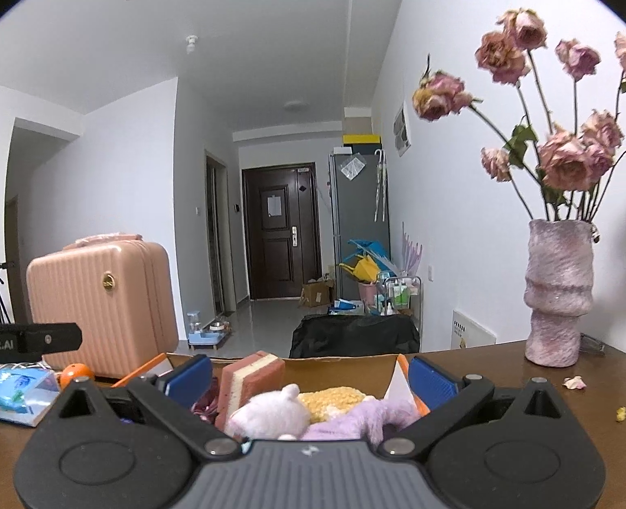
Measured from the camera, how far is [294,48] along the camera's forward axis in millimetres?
2308

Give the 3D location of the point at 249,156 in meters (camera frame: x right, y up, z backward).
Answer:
(-1.010, 1.577, -4.626)

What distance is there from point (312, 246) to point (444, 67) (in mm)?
3745

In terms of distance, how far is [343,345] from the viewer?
1.138m

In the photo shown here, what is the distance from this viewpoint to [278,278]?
4.788 m

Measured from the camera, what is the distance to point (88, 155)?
252.3 centimetres

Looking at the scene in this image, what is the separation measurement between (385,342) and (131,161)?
280.2 centimetres

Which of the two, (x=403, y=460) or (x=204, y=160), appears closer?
(x=403, y=460)

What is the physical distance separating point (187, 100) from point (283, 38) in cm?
123.1

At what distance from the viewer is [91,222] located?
2552 mm

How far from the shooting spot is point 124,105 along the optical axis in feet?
8.154

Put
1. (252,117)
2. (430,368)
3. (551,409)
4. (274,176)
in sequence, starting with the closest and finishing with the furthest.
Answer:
(551,409), (430,368), (252,117), (274,176)

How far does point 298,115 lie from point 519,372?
420.8 cm

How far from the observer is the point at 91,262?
0.388 meters

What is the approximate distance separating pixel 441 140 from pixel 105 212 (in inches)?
117.67

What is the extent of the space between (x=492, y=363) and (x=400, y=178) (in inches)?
83.89

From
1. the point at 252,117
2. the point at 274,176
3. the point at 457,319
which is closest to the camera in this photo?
the point at 457,319

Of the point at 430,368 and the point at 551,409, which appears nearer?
the point at 551,409

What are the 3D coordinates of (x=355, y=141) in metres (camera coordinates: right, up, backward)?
(0.444, 1.184, -3.005)

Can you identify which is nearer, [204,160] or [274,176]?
[204,160]

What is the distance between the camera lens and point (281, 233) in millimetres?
4755

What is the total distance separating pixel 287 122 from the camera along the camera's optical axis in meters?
4.197

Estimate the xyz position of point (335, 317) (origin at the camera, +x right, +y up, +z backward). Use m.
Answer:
(0.093, -0.255, -1.205)
